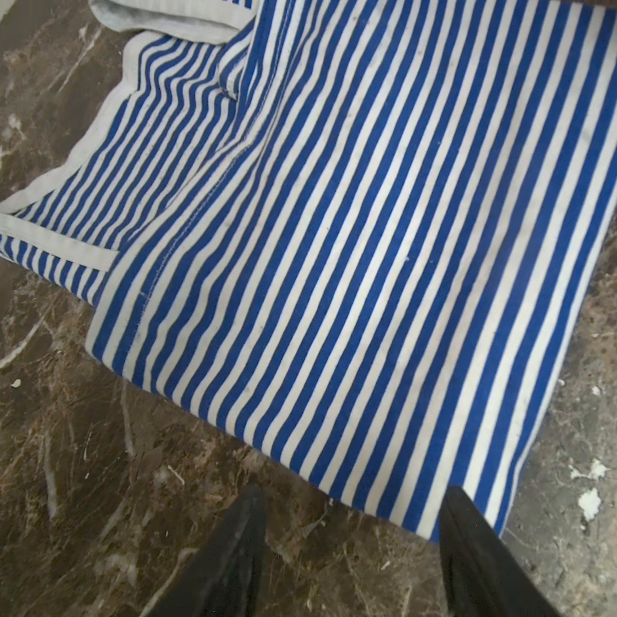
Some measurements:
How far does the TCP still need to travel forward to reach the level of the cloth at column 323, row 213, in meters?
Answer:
0.108 m
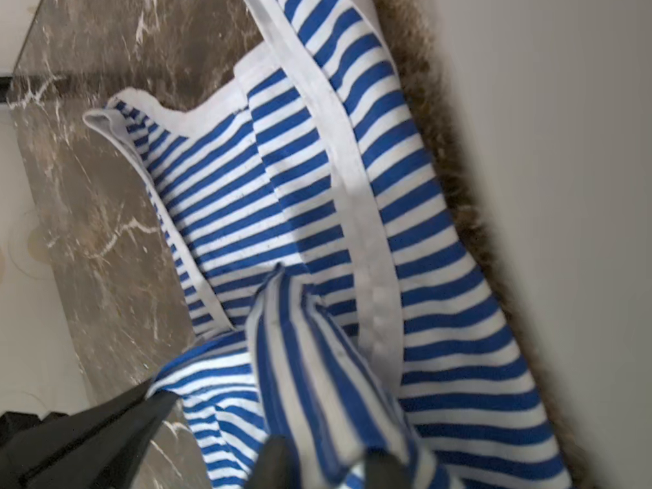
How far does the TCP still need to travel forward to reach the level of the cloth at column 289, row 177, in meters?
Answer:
0.106 m
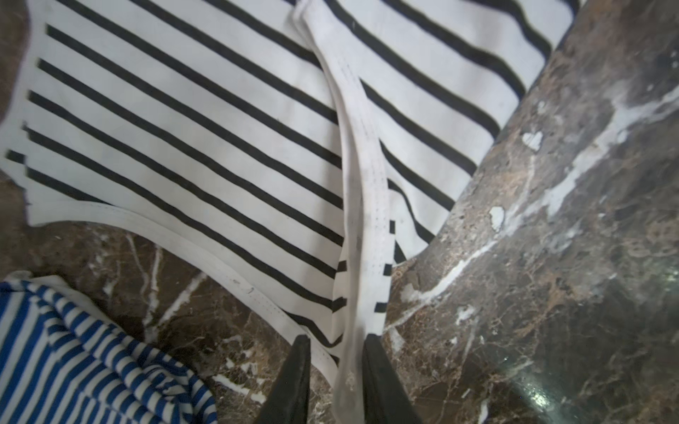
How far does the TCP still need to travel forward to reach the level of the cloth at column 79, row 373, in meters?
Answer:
0.020 m
